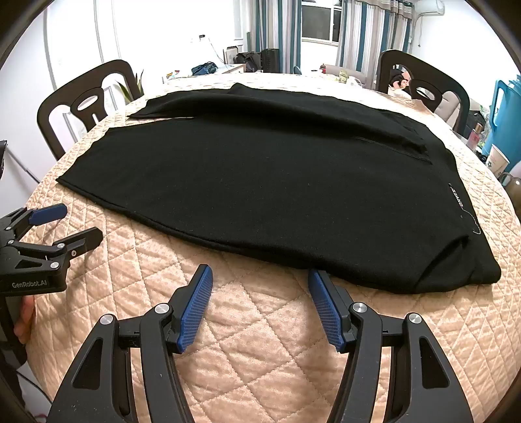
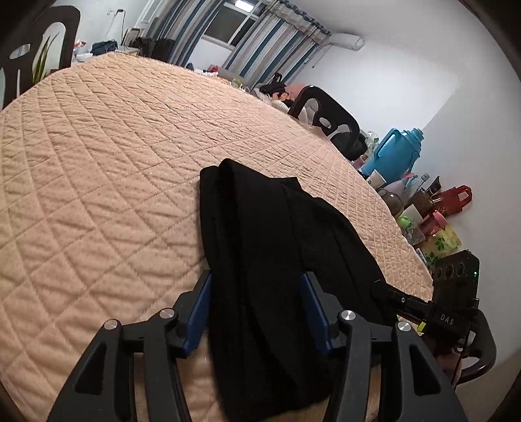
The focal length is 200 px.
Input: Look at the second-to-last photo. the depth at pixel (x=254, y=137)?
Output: 7.8 in
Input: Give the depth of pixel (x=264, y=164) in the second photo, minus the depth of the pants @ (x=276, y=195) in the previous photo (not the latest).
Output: 5.0 in
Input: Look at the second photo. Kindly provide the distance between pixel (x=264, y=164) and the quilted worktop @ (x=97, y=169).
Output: 8.2 in
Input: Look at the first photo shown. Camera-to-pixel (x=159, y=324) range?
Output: 2.5 in
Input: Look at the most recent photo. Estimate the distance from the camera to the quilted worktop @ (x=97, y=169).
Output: 4.6 in
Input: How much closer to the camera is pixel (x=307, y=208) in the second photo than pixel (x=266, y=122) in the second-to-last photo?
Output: 1.8 in
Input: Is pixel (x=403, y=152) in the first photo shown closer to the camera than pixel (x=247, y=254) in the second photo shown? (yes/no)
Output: no
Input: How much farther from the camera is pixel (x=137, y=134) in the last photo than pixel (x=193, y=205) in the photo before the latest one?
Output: 1.0 in
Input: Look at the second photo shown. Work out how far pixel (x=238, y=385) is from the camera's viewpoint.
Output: 3.2 in
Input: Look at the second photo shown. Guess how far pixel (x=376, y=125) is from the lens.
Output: 82.5 in
